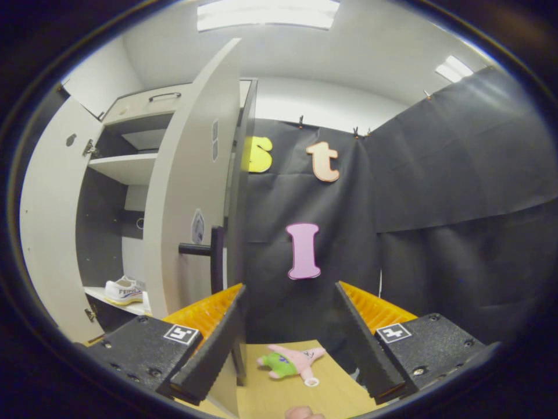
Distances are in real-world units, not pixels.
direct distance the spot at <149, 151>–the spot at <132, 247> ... 44.3 centimetres.
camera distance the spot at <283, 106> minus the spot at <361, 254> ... 24.1 centimetres.
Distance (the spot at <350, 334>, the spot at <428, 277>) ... 78.3 centimetres.
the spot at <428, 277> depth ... 54.6 centimetres.
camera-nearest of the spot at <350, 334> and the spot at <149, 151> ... The spot at <350, 334>.
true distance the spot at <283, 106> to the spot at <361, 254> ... 112.4 centimetres.
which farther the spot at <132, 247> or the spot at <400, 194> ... The spot at <400, 194>.
